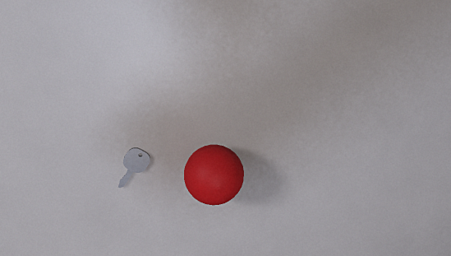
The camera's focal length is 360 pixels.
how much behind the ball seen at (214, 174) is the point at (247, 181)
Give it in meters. 0.068 m
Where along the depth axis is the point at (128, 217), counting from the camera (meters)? 0.369 m
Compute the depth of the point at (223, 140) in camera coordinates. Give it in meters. 0.360 m
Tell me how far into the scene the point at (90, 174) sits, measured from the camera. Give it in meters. 0.348 m
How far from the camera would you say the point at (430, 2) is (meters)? 0.351 m
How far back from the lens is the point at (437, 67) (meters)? 0.373 m
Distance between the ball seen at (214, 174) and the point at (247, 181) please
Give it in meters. 0.077 m
